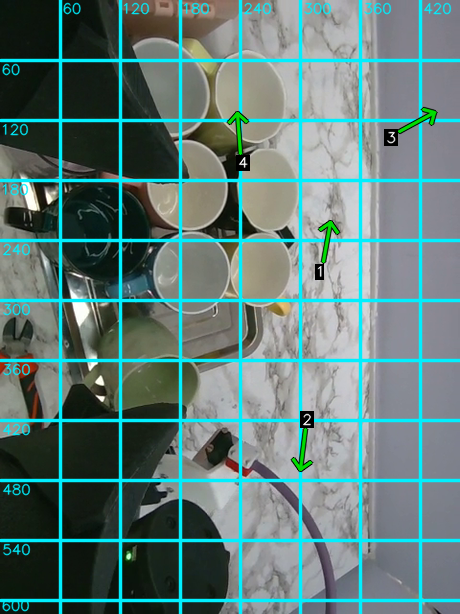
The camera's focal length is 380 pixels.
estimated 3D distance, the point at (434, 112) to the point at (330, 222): 20 cm
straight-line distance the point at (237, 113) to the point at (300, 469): 56 cm
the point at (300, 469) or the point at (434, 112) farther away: the point at (300, 469)
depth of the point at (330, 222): 58 cm
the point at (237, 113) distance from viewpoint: 37 cm
